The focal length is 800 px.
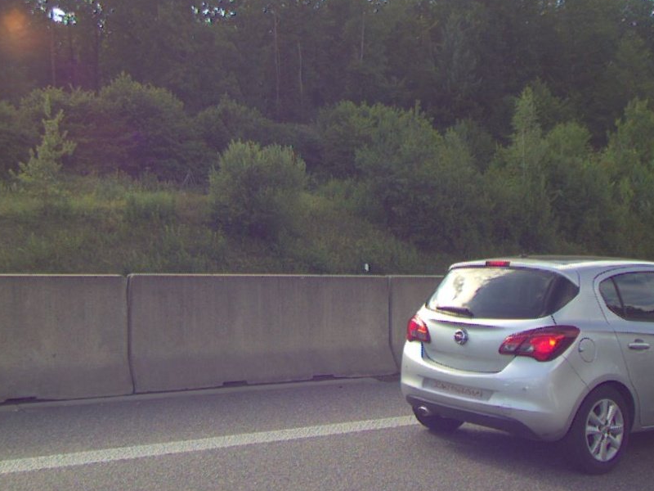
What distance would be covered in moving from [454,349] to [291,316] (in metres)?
3.50

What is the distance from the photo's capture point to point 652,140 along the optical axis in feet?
199

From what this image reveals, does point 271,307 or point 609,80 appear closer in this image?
point 271,307

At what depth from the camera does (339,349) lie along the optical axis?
382 inches

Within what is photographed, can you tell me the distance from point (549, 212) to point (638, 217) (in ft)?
25.0

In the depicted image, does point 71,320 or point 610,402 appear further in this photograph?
point 71,320

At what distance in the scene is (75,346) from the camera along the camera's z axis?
782 cm

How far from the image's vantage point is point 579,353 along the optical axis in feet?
18.9

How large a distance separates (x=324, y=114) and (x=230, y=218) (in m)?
19.6

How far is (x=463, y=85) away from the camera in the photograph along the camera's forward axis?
3112 inches

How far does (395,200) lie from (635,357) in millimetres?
34508

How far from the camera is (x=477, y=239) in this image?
137 feet

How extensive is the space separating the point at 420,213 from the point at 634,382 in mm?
34395

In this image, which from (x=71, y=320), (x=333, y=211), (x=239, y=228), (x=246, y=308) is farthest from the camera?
(x=333, y=211)

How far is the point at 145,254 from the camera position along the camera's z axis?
30423 mm

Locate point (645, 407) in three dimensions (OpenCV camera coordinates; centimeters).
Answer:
(233, 115, 627)

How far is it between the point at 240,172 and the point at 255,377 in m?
25.9

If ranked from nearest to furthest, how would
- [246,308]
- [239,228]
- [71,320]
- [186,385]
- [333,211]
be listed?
[71,320]
[186,385]
[246,308]
[239,228]
[333,211]

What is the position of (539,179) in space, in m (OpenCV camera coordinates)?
(12.04, -3.63, 48.14)

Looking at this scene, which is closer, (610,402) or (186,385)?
(610,402)

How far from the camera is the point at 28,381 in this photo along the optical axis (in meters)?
7.40

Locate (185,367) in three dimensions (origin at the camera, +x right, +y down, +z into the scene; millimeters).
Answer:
(-1509, 1236, 8430)

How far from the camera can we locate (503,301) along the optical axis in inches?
245
